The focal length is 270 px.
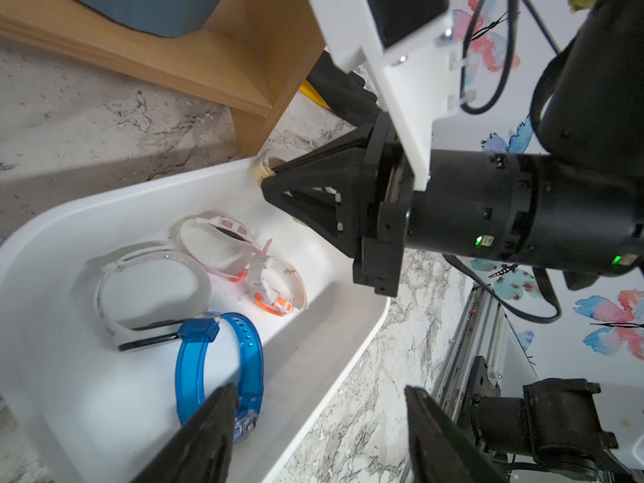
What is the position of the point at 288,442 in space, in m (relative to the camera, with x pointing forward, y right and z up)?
(0.154, -0.020, -0.109)

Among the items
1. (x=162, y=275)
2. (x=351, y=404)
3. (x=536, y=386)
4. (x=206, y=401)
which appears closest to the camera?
(x=206, y=401)

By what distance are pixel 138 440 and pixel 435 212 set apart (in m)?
0.21

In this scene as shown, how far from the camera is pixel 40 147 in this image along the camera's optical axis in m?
0.17

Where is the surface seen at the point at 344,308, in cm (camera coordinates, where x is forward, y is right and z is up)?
(28.2, 2.4, -6.6)

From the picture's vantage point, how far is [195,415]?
7.7 centimetres

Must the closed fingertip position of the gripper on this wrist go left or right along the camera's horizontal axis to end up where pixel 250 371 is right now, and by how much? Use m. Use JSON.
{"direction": "left", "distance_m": 0.052}

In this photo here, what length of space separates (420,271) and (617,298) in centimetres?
39.3

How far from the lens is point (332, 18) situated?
0.09 meters

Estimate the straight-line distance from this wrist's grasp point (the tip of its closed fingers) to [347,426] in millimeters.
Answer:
202

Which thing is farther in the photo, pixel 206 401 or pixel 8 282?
pixel 8 282

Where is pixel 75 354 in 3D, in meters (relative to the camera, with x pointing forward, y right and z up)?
(0.149, -0.139, -0.059)

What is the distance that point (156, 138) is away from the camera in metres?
0.23

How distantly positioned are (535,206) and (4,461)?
0.889ft

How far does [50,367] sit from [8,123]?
5.68 inches

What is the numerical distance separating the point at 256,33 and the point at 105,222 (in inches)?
7.22

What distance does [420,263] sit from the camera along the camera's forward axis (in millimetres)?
457

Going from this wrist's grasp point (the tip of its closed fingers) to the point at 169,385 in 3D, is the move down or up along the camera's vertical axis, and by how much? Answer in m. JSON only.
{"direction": "down", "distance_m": 0.036}

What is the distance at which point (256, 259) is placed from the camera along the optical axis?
21.5 centimetres

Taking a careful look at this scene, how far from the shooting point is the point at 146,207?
0.509 feet

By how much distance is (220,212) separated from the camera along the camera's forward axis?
225 mm

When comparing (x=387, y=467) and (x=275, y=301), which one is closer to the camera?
(x=275, y=301)

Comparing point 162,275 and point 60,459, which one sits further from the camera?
point 162,275

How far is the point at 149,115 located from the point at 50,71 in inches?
2.44

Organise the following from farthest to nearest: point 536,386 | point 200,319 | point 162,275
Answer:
point 536,386 → point 162,275 → point 200,319

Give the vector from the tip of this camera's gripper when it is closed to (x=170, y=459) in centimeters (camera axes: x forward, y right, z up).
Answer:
(-3.2, -3.5, 0.4)

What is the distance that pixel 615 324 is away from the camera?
1.697ft
